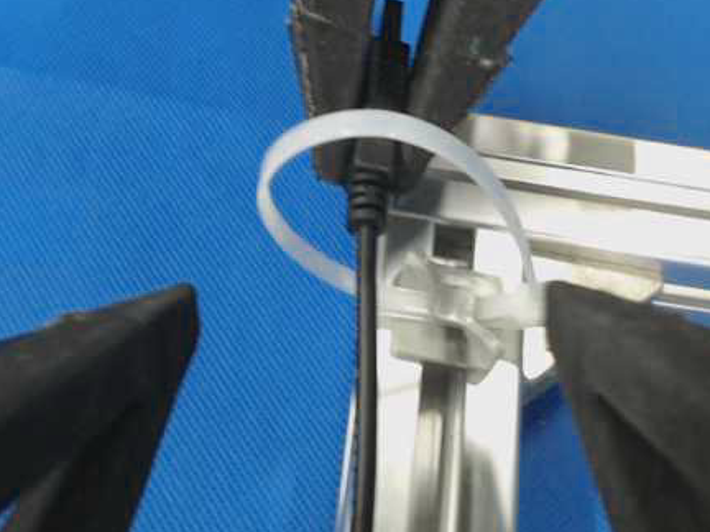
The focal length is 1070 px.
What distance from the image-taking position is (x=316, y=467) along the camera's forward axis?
208mm

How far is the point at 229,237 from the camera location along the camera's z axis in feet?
0.76

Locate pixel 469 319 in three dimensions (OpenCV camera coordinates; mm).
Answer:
(20, 9, 189)

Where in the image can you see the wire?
[364, 391]

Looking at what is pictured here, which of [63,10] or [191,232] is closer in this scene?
[191,232]

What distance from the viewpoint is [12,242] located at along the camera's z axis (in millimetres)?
227

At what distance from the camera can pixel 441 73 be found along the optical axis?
0.14 meters

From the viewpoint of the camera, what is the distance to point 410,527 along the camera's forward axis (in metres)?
0.18

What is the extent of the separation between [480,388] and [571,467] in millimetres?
37

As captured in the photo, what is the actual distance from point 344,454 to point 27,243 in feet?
0.27

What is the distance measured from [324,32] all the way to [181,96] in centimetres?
11.8

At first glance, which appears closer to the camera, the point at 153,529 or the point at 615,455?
the point at 615,455

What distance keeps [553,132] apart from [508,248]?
3.0 cm

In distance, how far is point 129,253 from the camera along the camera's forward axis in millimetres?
228

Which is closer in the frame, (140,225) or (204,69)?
(140,225)

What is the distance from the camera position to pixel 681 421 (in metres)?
0.10

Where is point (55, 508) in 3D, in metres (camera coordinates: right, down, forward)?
(-0.034, 0.028, 0.124)

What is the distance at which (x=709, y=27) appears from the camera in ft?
0.91
